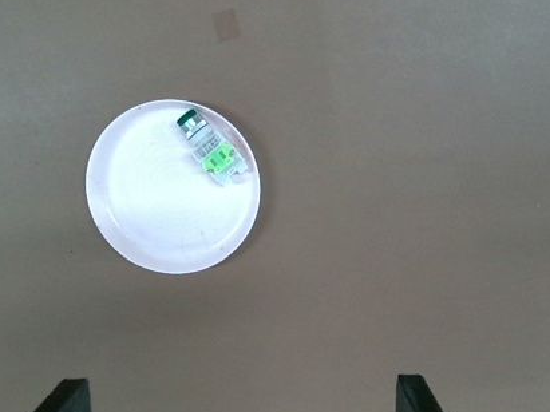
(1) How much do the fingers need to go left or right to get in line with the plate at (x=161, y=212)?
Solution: From here, 0.119 m left.
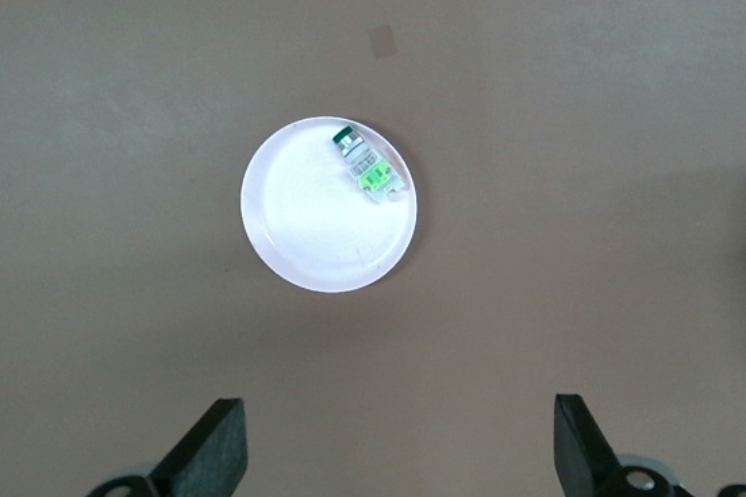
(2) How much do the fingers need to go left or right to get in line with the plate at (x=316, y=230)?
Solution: From here, 0.119 m left.
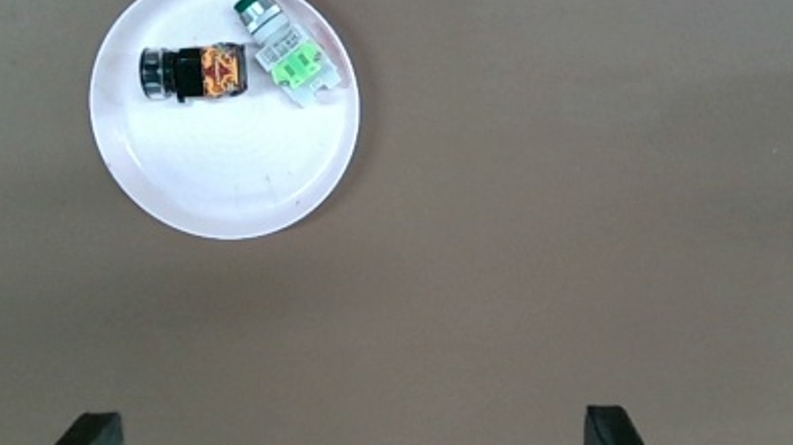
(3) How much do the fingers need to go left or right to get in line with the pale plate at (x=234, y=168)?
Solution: From here, 0.115 m left.
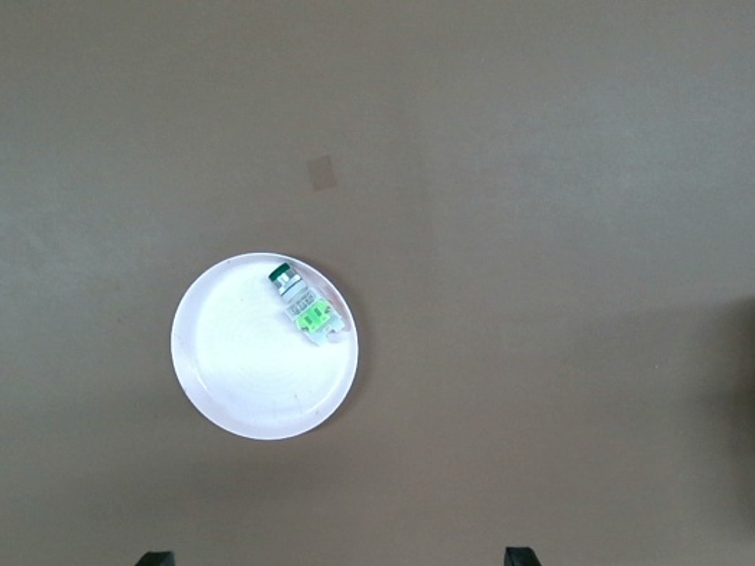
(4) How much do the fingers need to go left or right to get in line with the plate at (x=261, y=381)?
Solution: From here, 0.109 m left.
